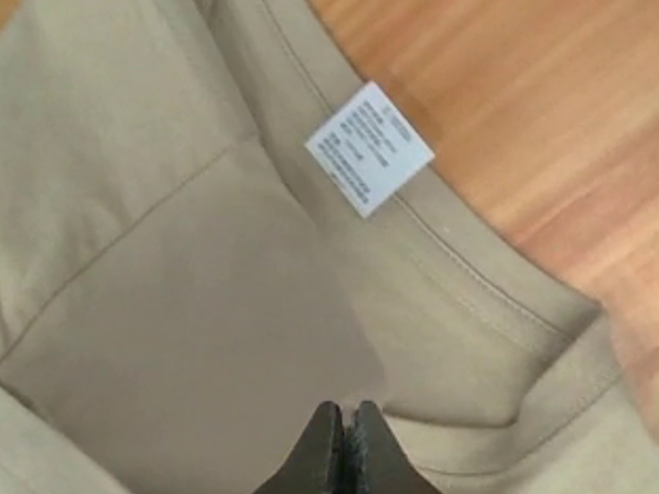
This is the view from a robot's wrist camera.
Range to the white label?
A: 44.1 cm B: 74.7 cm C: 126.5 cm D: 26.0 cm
D
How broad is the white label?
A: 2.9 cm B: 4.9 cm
A
